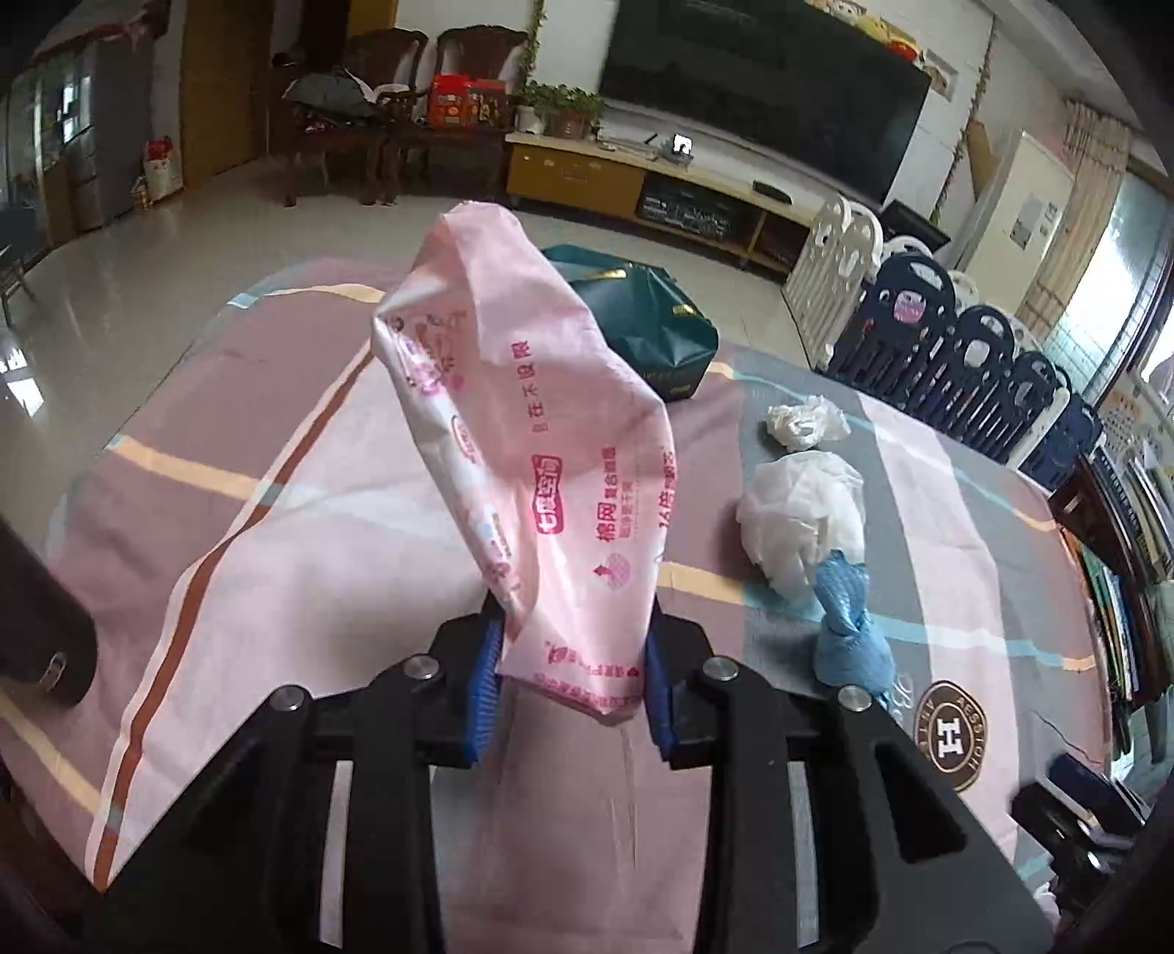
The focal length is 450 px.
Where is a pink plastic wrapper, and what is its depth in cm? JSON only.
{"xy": [544, 456], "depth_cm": 10.3}
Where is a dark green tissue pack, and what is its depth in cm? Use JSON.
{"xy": [646, 323], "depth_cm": 25.7}
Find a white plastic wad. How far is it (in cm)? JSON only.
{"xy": [800, 514], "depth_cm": 18.5}
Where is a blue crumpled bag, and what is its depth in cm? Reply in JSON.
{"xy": [852, 632], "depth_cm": 16.5}
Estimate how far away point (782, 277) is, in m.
1.969
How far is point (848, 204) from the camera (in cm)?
126.8
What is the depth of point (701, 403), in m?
0.306
